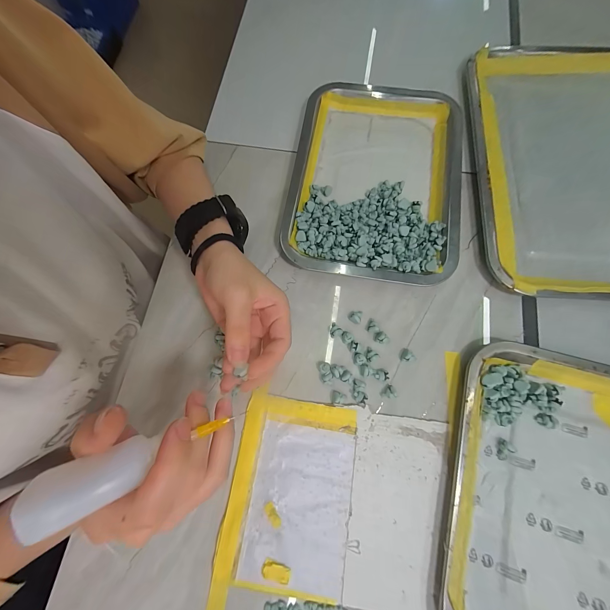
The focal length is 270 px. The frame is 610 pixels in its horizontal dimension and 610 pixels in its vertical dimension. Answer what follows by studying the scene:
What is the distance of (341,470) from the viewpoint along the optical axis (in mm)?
248

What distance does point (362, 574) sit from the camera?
0.229 meters

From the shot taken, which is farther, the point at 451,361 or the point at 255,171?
the point at 255,171

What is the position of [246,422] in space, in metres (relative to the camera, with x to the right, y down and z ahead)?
(-0.057, 0.114, 0.261)

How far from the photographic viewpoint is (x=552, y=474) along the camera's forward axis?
0.812 ft

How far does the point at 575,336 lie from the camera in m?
0.303

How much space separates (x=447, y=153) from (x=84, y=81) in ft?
1.215

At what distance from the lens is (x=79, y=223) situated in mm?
213

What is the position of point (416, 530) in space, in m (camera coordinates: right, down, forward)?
(0.099, 0.199, 0.237)

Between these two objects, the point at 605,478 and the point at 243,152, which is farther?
the point at 243,152

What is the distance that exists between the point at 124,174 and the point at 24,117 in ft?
0.301

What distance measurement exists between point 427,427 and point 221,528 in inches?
8.27

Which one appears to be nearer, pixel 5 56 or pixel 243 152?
pixel 5 56

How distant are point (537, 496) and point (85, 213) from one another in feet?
1.515

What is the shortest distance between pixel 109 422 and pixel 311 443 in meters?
0.178

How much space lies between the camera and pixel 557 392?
261mm

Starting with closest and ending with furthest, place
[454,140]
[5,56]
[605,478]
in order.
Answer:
[5,56], [605,478], [454,140]

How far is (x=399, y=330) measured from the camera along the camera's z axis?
289mm

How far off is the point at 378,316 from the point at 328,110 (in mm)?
288

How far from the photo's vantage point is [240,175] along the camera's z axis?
1.169 ft

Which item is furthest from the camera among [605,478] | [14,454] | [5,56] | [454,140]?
[454,140]

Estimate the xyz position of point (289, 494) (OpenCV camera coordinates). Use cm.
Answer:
(-1.4, 17.2, 24.3)

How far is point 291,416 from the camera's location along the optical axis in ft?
0.857
